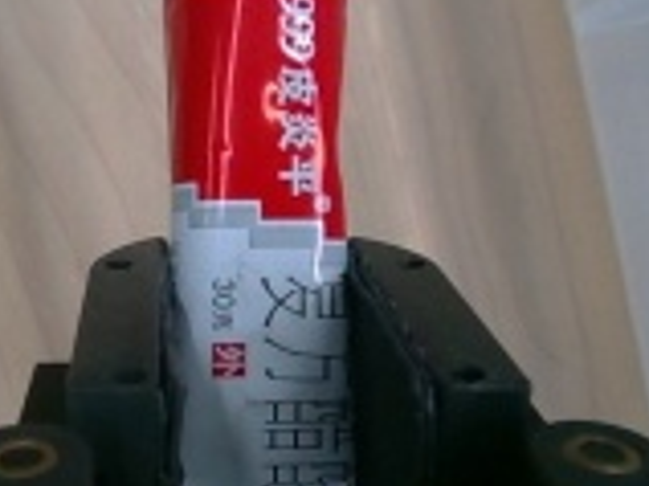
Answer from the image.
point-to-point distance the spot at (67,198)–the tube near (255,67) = 131 mm
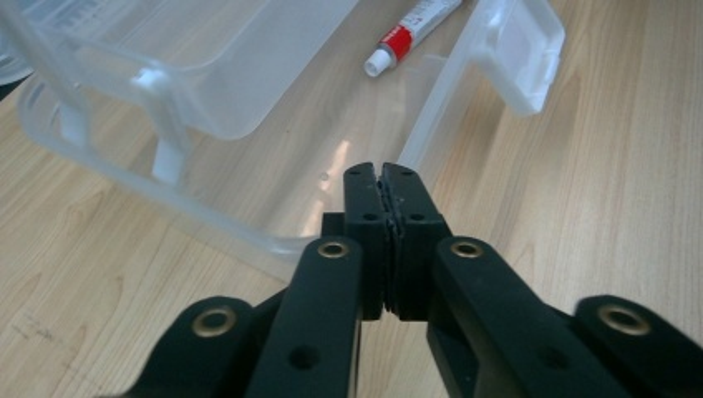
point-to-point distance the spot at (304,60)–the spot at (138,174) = 160 mm
